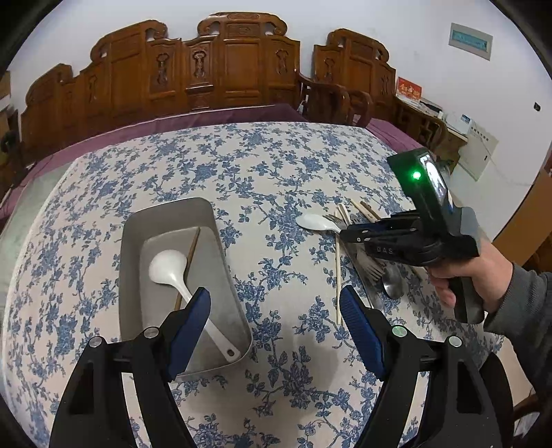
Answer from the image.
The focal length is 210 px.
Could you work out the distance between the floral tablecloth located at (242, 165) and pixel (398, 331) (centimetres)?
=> 41.2
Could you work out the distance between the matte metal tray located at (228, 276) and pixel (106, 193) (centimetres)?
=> 33.3
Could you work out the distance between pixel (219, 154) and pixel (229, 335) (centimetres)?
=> 38.7
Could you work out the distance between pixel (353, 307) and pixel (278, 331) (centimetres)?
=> 14.1
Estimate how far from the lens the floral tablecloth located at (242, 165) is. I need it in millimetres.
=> 421
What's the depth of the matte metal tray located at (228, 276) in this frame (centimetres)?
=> 25.1
